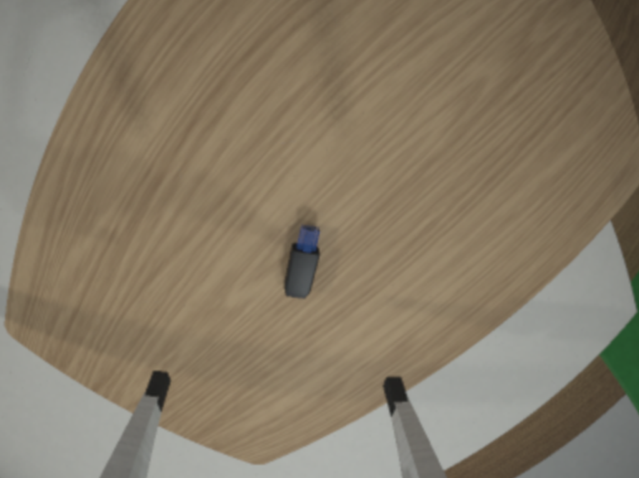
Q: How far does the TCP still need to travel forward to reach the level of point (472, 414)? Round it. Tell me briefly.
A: Around 10 centimeters forward.
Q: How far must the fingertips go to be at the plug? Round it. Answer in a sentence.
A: The plug is 9 centimeters away.
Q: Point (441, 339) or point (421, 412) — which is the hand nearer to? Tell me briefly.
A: Point (441, 339).
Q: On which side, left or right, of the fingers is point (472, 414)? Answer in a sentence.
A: For point (472, 414), it's right.
